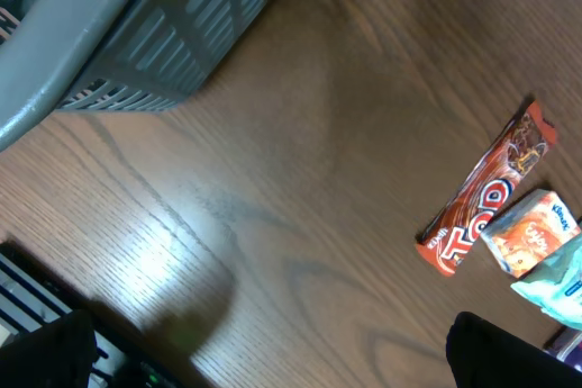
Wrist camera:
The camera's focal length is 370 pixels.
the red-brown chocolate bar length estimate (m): 0.170
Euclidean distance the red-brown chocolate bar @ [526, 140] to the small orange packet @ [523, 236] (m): 0.090
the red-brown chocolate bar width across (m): 0.040
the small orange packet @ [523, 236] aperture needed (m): 0.053
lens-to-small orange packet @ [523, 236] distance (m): 0.335
